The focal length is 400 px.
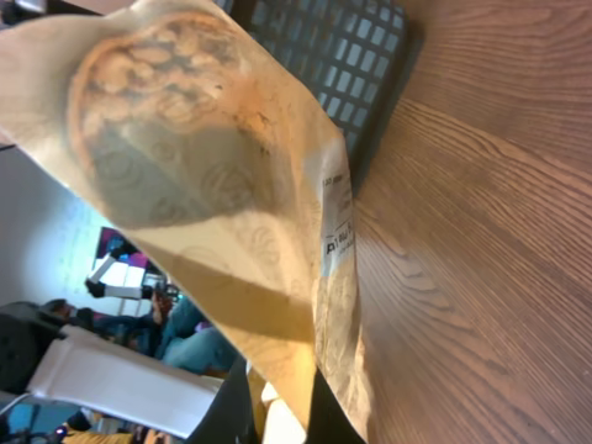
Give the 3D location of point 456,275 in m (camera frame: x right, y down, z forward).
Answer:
(0.158, 0.053, 0.397)

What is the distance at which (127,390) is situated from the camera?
38.1cm

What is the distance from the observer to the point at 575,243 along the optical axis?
0.992 ft

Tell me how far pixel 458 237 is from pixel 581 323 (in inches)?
5.56

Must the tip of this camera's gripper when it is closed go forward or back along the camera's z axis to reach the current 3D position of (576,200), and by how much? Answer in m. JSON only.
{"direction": "forward", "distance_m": 0.215}

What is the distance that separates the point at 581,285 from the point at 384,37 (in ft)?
1.26

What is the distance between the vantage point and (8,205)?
7.321ft

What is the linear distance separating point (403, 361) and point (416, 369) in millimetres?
21

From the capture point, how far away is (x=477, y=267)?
14.83 inches

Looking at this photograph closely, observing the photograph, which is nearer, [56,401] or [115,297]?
[56,401]

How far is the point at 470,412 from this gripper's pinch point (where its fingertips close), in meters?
0.32

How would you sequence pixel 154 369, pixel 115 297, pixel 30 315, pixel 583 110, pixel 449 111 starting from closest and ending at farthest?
1. pixel 583 110
2. pixel 30 315
3. pixel 154 369
4. pixel 449 111
5. pixel 115 297

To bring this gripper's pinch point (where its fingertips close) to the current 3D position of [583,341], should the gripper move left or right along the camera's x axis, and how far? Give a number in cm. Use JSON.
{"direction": "right", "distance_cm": 20.2}

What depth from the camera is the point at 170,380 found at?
1.314ft

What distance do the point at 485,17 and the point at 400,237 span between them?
10.56 inches

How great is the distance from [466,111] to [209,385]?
40.9 centimetres

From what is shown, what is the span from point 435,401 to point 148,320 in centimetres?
177.7

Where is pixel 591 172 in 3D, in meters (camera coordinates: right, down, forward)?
(0.224, -0.038, 0.305)

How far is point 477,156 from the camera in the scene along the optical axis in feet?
1.35

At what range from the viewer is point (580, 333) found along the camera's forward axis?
283 mm

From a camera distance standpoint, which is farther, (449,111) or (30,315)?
(449,111)

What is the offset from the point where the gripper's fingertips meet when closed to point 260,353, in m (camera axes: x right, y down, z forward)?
(-0.005, -0.007, -0.011)

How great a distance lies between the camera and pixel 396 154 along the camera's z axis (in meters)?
0.54

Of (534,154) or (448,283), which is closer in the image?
(534,154)

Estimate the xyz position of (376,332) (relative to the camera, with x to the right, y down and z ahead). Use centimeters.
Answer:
(9.7, 13.3, 48.5)

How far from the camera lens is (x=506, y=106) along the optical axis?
0.40 metres

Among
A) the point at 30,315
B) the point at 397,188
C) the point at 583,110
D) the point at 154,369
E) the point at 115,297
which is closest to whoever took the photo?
the point at 583,110
